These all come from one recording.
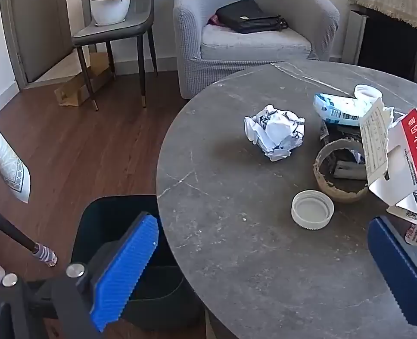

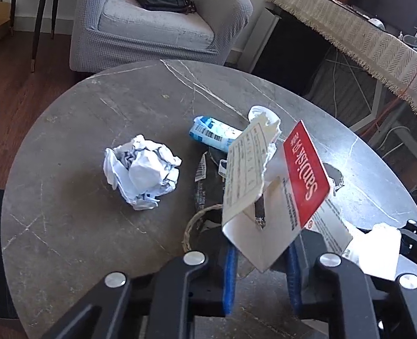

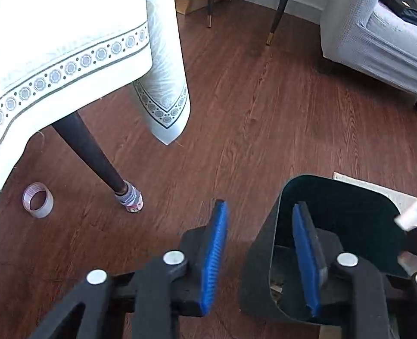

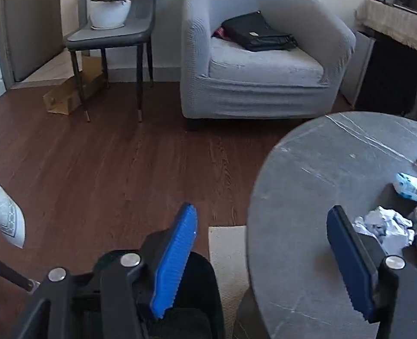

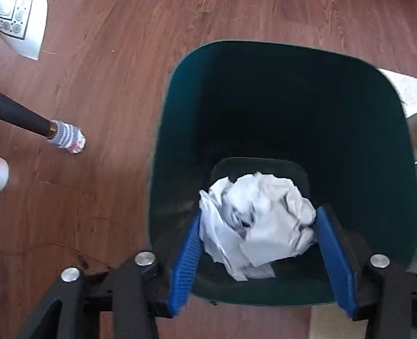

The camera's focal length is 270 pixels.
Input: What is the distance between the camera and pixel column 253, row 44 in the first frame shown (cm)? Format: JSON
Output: {"answer_cm": 97.1}
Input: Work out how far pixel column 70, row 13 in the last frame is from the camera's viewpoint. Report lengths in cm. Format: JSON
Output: {"answer_cm": 64.9}
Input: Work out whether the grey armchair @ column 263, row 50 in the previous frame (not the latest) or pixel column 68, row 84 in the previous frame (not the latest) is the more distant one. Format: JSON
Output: {"answer": "pixel column 68, row 84 in the previous frame (not the latest)"}
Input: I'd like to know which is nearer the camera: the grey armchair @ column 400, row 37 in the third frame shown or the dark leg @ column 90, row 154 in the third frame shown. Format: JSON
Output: {"answer": "dark leg"}
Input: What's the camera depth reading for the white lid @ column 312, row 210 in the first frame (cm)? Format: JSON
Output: {"answer_cm": 18.4}
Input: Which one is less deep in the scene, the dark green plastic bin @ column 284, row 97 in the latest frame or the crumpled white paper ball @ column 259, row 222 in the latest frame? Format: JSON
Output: {"answer": "crumpled white paper ball"}
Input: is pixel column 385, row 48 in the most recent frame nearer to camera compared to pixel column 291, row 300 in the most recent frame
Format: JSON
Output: {"answer": false}
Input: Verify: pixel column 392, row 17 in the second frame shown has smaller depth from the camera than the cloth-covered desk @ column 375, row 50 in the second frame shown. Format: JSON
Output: {"answer": false}
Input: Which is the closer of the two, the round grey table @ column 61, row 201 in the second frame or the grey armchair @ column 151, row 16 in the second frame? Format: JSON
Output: {"answer": "round grey table"}
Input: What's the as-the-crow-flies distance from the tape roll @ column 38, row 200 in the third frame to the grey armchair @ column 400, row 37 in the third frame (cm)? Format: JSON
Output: {"answer_cm": 124.9}
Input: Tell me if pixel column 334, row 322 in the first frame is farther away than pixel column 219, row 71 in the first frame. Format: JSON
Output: {"answer": false}
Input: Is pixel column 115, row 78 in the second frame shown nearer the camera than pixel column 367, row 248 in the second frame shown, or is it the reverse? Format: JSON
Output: {"answer": "pixel column 367, row 248 in the second frame shown"}
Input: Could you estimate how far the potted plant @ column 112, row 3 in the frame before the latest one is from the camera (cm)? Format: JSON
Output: {"answer_cm": 96.4}
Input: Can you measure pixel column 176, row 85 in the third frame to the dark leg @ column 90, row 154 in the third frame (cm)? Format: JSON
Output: {"answer_cm": 19.8}
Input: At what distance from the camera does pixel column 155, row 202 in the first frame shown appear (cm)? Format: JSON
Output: {"answer_cm": 53.1}
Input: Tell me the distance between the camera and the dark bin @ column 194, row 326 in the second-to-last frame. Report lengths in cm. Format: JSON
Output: {"answer_cm": 58.1}
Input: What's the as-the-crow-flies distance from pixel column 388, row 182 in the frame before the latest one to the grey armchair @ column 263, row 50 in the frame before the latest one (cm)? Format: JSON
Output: {"answer_cm": 97.0}
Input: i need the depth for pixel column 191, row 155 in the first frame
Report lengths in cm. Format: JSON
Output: {"answer_cm": 24.3}
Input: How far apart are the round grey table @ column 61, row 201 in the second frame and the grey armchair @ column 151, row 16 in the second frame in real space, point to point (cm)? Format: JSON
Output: {"answer_cm": 95.0}
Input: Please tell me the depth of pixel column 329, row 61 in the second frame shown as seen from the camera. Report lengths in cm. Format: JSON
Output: {"answer_cm": 151.1}
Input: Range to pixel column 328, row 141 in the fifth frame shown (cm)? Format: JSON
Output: {"answer_cm": 35.4}
